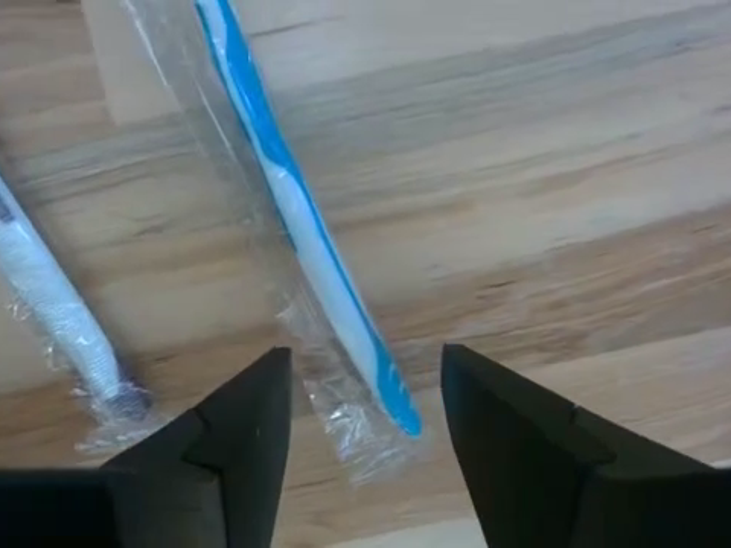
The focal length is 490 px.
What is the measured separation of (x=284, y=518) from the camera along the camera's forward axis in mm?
146

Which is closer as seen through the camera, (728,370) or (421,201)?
(421,201)

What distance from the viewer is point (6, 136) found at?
115mm

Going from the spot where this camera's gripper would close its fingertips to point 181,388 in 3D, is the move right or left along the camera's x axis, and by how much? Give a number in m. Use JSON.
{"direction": "left", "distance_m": 0.053}

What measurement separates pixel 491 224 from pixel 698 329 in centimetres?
7.3

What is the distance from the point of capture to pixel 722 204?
0.485 ft

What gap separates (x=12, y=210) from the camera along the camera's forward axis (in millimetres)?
116

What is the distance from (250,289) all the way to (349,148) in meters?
0.046

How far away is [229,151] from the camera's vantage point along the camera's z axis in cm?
12.4

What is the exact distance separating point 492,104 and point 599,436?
9.3 centimetres

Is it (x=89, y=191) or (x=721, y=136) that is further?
(x=721, y=136)

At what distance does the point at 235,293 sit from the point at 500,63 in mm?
92

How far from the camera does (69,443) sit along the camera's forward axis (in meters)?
0.131

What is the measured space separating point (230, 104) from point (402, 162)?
0.153 ft

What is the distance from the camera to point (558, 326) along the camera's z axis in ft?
0.484

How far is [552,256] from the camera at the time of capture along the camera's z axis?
143 mm

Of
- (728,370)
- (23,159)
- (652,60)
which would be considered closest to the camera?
(23,159)

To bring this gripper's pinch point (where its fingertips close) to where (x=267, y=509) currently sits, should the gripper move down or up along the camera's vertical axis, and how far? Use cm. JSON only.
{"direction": "down", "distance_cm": 1.8}

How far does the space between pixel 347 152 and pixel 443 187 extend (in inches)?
1.08

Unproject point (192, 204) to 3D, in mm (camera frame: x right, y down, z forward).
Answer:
(-45, -18, 125)

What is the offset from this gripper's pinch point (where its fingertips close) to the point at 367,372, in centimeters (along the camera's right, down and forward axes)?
(-0.1, 0.6, 2.3)

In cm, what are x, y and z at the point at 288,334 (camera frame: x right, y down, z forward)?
(-2.1, 1.7, 13.6)

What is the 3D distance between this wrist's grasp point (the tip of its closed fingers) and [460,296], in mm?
42

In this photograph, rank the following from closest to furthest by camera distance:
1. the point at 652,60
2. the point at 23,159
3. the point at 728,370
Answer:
the point at 23,159, the point at 652,60, the point at 728,370

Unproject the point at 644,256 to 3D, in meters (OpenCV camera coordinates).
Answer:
(0.080, -0.005, 0.147)

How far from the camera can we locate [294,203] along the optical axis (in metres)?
0.121
